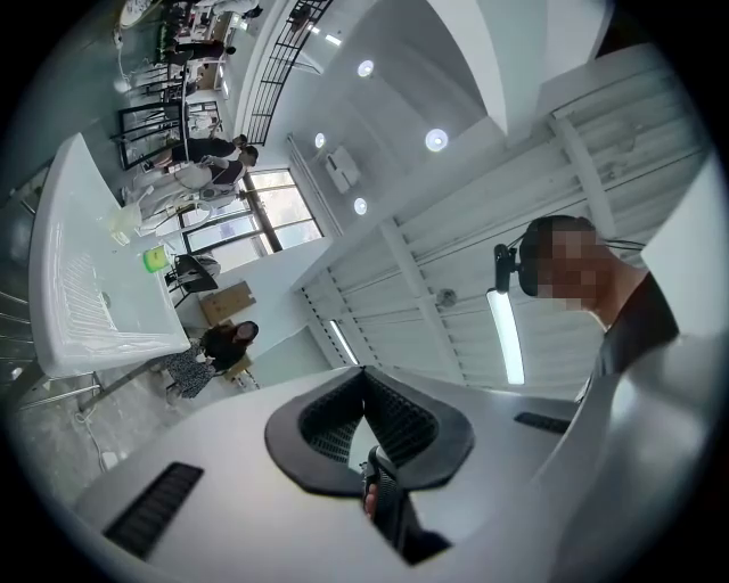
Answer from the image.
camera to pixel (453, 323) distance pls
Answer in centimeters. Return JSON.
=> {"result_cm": 202.3}
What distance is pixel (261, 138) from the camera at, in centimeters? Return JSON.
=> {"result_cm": 459.8}
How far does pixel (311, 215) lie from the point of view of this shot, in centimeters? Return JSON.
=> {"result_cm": 628.8}
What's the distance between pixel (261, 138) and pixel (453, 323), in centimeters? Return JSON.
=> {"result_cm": 808.7}
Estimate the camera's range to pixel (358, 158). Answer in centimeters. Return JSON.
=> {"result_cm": 510.0}
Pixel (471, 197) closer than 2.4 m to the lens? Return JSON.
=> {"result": true}
